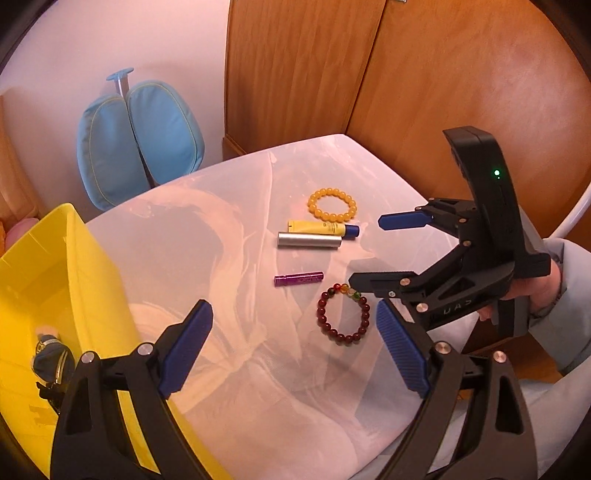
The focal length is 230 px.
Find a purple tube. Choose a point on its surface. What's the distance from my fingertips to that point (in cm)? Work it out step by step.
Where the fingertips would meet: at (292, 300), depth ~ 13.1 cm
Purple tube: at (282, 280), depth ~ 26.3 cm
Forward = object depth - fingertip depth = 26.3 - 13.1 = 13.2 cm
Right of the fingertips ~ -1.3 cm
Down from the fingertips ~ 1.1 cm
Total distance = sqrt(forward**2 + right**2 + down**2) = sqrt(13.2**2 + (-1.3)**2 + 1.1**2) = 13.3 cm
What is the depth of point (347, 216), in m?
0.337
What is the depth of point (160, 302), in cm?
22.6
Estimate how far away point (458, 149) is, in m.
0.093
